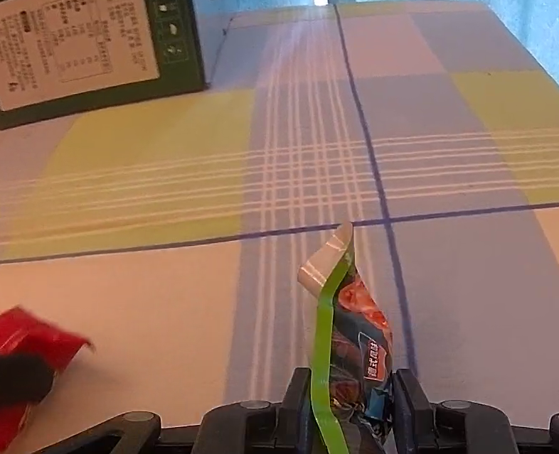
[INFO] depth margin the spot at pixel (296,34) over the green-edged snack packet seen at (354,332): 36 centimetres
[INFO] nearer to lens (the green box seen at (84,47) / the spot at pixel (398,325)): the spot at pixel (398,325)
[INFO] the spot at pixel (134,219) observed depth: 29 centimetres
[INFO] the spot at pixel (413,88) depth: 37 centimetres
